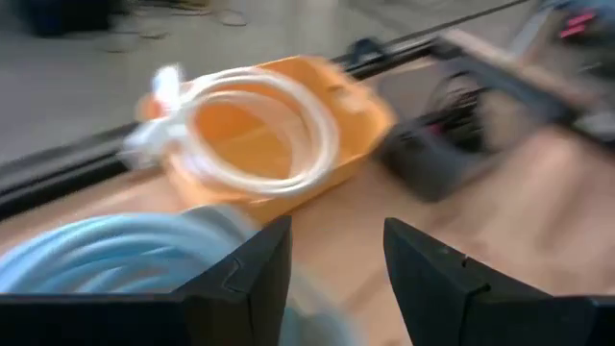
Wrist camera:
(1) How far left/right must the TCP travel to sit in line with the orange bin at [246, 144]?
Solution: Left: 3.3 inches.
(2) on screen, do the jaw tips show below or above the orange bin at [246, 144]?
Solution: Below.
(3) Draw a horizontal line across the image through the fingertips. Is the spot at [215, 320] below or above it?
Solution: Below.
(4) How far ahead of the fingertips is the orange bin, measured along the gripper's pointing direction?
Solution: 10.0 inches.
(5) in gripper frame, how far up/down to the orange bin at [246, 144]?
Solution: Down: 1.3 inches.
